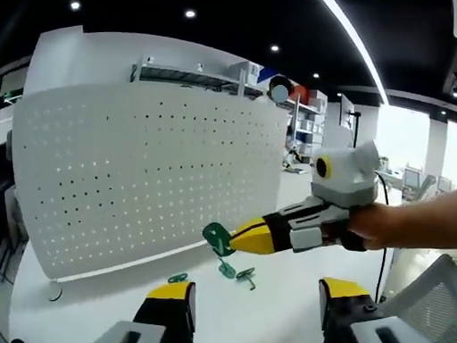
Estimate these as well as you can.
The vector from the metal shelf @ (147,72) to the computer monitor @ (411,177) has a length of 4.690 m.
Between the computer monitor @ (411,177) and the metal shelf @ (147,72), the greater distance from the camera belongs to the computer monitor.
